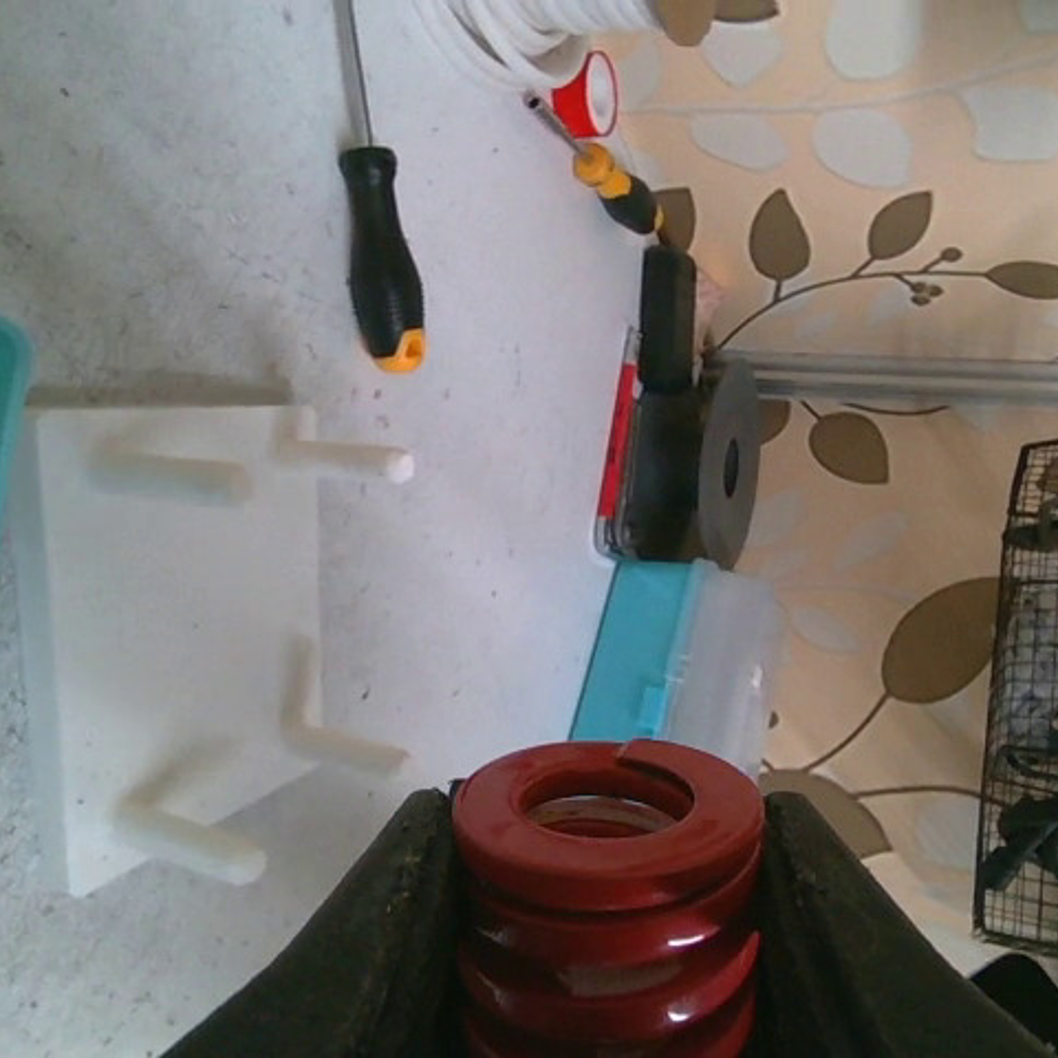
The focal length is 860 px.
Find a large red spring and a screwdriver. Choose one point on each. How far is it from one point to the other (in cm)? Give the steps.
Large red spring: pixel (609, 946), depth ~ 7.5 cm
Screwdriver: pixel (389, 303), depth ~ 38.7 cm
Gap across the image ~ 17.4 cm
Depth gap = 38.7 - 7.5 = 31.2 cm
Total distance = sqrt(gap across the image**2 + depth gap**2) = sqrt(17.4**2 + 31.2**2) = 35.7 cm
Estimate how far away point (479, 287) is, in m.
0.496
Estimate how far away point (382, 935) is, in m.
0.062
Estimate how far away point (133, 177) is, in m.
0.290
